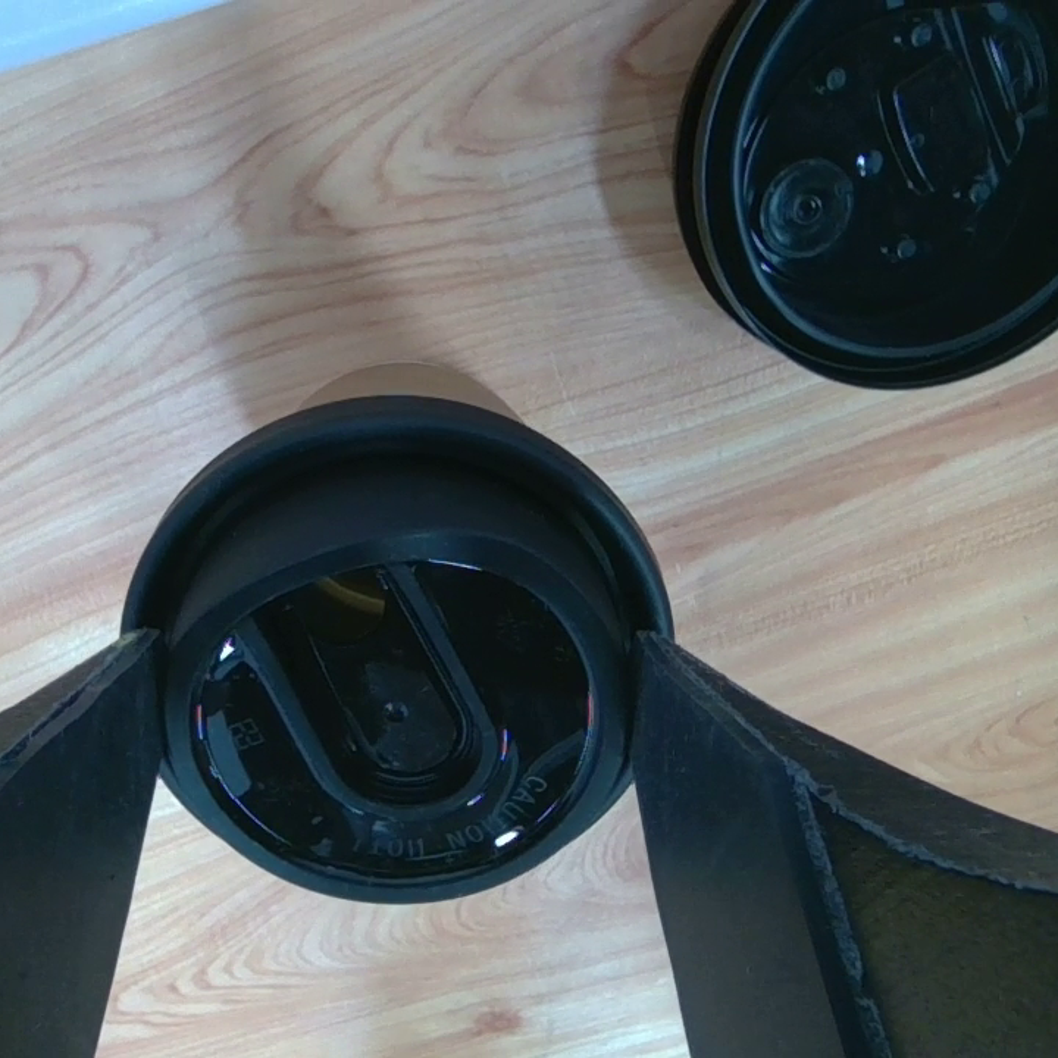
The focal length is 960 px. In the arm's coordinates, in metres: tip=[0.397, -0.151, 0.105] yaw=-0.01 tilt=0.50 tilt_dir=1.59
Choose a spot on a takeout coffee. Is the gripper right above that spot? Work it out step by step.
Takeout coffee: pixel (397, 739)
Going straight down, the gripper lands at: (396, 659)
Gap right in the image: about 0.000 m
Gap up in the image: about -0.010 m
Image right, in the arm's axes = (cos(yaw), sin(yaw)) = (cos(-0.01), sin(-0.01)) = (1.000, -0.010)
Image up, in the arm's axes = (-sin(yaw), cos(yaw)) = (0.010, 1.000)
Move = gap right * image right + gap up * image up = 0.000 * (1.000, -0.010) + (-0.010) * (0.010, 1.000) = (0.000, -0.010) m
Target = tip + move = (0.397, -0.151) + (0.000, -0.010) = (0.397, -0.161) m
Distance to move = sqrt(0.000^2 + (-0.010)^2) = 0.010 m
Lined up (within 0.02 m)? 0.010 < 0.02, so yes
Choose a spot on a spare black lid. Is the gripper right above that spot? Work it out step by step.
Spare black lid: pixel (938, 177)
Going straight down, the gripper lands at: (396, 659)
Gap right in the image: about 0.106 m
Gap up in the image: about 0.071 m
Image right, in the arm's axes = (cos(yaw), sin(yaw)) = (cos(-0.01), sin(-0.01)) = (1.000, -0.010)
Image up, in the arm's axes = (-sin(yaw), cos(yaw)) = (0.010, 1.000)
Move = gap right * image right + gap up * image up = 0.106 * (1.000, -0.010) + 0.071 * (0.010, 1.000) = (0.107, 0.070) m
Target = tip + move = (0.397, -0.151) + (0.107, 0.070) = (0.504, -0.081) m
Distance to move = sqrt(0.107^2 + 0.070^2) = 0.128 m
Lined up (within 0.02 m)? 0.128 >= 0.02, so no
